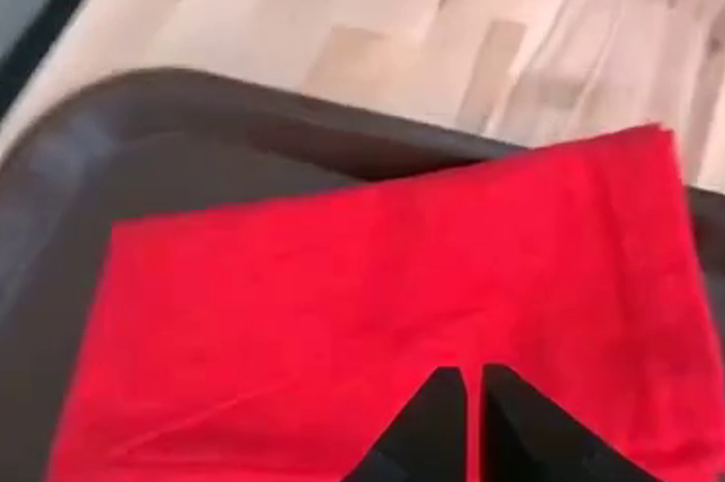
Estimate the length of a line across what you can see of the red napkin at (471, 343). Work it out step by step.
Actual size ≈ 23.4 cm
Opposite edges: (63, 416), (704, 302)
Size in the image = √((704 - 63)² + (416 - 302)²) = 651 px
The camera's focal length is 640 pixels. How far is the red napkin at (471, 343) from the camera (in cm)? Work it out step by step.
Distance = focal length · actual size / size in the image = 640 · 23.4 / 651 = 23.0 cm
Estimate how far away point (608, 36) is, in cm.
28.0
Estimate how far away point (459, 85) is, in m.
0.28
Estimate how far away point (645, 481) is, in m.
0.07
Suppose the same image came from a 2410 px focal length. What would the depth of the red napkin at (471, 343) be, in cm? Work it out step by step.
Distance = focal length · actual size / size in the image = 2410 · 23.4 / 651 = 86.6 cm
